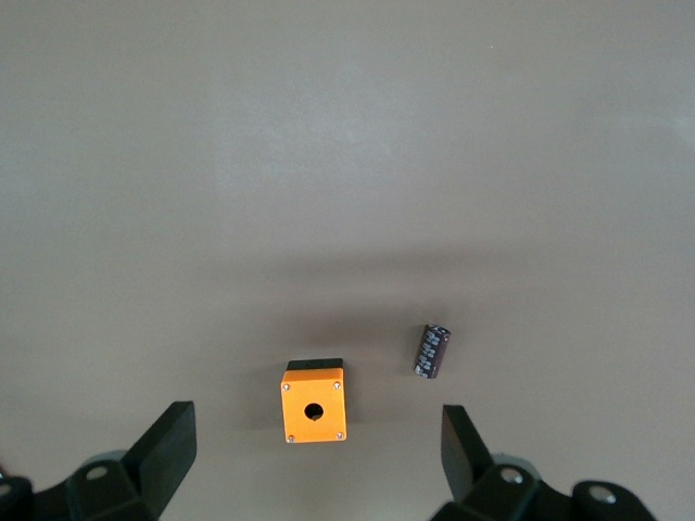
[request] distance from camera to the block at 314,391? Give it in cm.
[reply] Roughly 49.1cm.
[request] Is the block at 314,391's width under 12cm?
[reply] yes
